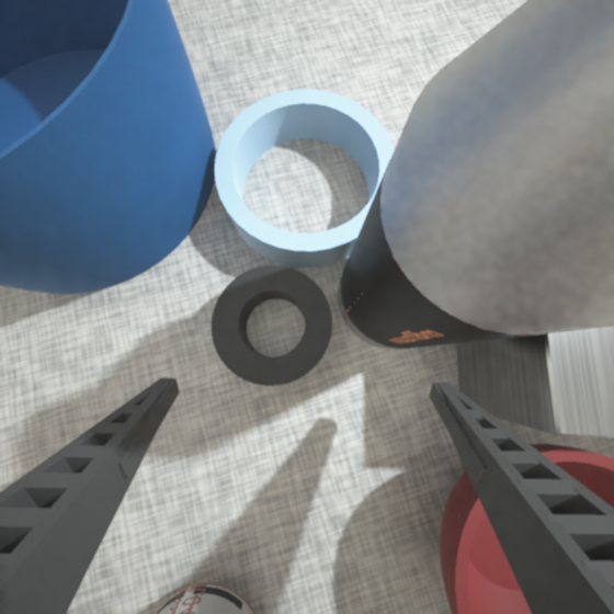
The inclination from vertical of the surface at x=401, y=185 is 2°.
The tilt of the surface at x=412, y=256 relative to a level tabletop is 90°.
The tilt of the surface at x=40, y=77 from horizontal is 0°.
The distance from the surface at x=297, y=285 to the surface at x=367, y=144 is 9 centimeters.
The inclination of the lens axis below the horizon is 79°.
